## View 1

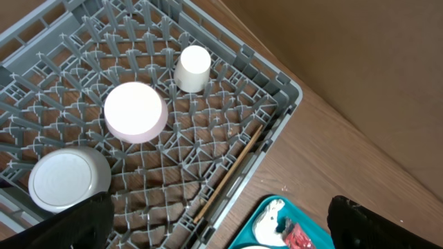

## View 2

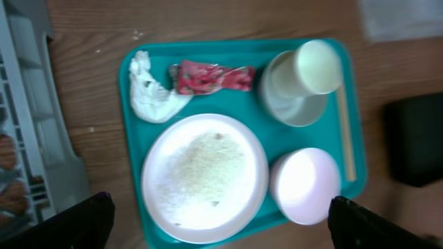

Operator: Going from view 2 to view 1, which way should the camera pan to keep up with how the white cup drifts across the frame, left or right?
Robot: left
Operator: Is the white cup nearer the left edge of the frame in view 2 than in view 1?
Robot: no
